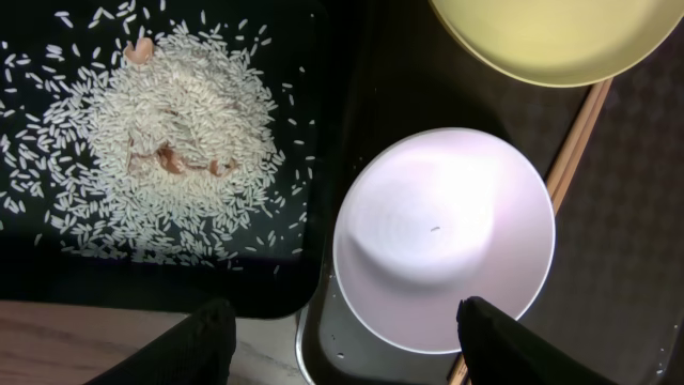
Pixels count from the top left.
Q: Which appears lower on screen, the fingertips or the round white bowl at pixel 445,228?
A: the fingertips
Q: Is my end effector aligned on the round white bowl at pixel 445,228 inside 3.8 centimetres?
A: no
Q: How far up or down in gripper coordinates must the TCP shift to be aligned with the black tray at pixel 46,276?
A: 4.9 centimetres down
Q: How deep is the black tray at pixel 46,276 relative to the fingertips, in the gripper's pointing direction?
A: 7.5 centimetres
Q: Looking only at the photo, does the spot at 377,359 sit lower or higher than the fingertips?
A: lower
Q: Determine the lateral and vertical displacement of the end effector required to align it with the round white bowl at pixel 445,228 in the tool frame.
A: 6.5 centimetres to the right, 4.7 centimetres down
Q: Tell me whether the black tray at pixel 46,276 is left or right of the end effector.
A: left
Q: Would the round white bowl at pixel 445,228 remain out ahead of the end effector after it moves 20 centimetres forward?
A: no
